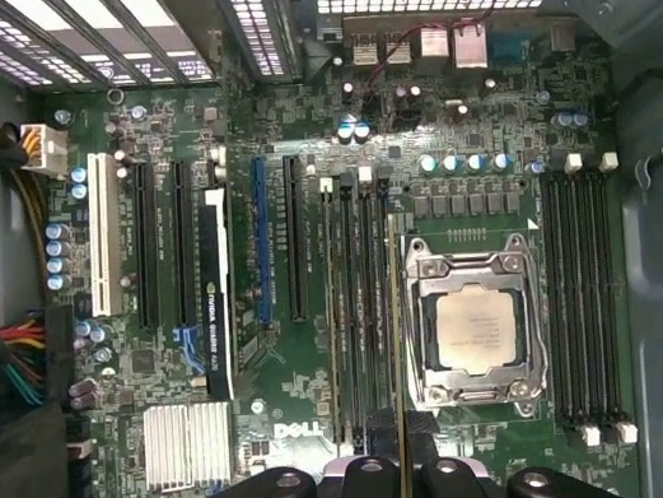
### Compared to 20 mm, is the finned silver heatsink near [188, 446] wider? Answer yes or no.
yes

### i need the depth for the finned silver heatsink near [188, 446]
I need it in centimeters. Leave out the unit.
26.5

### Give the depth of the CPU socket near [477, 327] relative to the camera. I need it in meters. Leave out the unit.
0.276

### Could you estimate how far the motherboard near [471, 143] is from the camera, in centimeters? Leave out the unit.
28.7

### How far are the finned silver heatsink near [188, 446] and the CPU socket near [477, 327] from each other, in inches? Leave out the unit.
6.6

